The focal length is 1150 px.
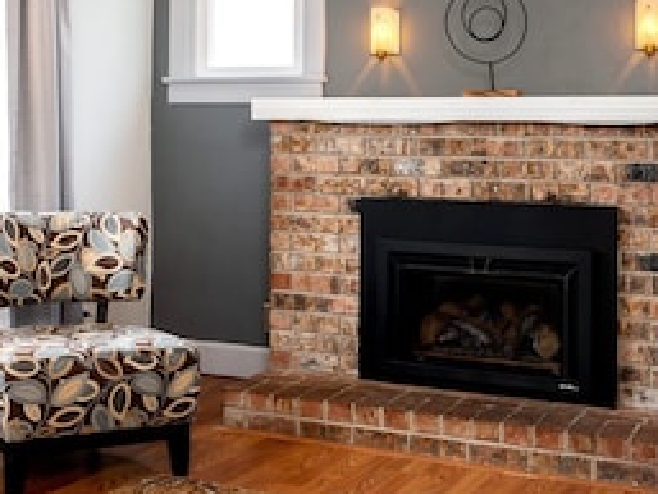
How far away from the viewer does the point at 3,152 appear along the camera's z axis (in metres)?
4.45

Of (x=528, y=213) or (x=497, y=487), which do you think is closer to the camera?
(x=497, y=487)

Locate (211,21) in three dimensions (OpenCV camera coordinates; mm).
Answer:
(-575, -1103, 5522)

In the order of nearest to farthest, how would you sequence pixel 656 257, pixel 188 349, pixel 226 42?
pixel 188 349, pixel 656 257, pixel 226 42

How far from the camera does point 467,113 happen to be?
4777 millimetres

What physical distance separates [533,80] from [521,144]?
325 mm

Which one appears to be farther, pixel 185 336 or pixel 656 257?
pixel 185 336

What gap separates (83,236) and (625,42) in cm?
234

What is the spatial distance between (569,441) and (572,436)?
0.02m

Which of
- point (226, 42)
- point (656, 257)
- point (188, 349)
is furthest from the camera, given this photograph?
point (226, 42)

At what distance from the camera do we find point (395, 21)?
16.7ft

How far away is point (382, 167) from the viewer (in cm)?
503

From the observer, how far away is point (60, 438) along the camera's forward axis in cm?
369

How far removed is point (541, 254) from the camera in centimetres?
475

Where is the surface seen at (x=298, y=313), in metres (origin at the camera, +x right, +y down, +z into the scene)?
(-0.14, 0.30, 5.23)

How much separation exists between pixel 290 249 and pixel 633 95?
161cm

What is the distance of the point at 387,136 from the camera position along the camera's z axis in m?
5.00

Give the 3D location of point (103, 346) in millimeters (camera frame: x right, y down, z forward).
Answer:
(-750, 332, 3790)

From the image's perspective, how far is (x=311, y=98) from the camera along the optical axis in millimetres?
5196

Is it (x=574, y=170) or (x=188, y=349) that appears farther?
(x=574, y=170)

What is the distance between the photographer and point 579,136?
15.4 ft

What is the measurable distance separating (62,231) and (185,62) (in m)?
1.60

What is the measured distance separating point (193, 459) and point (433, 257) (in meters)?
1.40
